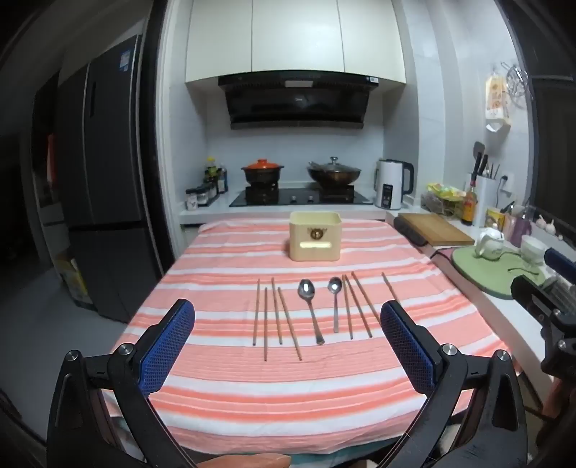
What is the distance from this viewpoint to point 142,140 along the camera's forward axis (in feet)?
2.62

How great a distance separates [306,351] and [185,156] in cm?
113.6

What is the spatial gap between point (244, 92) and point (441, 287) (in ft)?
4.48

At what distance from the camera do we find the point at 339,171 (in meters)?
1.12

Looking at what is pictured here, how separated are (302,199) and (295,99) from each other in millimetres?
629

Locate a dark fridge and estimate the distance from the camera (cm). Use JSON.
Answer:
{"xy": [104, 172], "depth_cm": 86.9}

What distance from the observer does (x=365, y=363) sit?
0.34m

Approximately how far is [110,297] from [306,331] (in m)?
1.51

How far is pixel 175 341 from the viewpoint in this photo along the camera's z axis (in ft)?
0.27

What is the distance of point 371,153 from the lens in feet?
4.78

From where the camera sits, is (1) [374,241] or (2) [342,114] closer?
(1) [374,241]

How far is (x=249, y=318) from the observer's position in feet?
1.53

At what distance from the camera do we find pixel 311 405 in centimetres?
26.7

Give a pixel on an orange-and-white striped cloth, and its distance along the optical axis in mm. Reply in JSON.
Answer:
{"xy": [288, 374], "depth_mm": 330}

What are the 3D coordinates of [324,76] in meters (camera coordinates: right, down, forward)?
(0.207, -0.864, 0.949)

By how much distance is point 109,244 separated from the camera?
3.341 feet

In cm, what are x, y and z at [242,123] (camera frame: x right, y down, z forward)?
(-28.3, -75.0, 129.9)

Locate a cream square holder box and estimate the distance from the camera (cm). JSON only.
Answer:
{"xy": [315, 235], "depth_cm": 66.4}

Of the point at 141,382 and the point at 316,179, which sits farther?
the point at 316,179

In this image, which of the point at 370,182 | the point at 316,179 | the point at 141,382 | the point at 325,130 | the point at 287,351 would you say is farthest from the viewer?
the point at 370,182
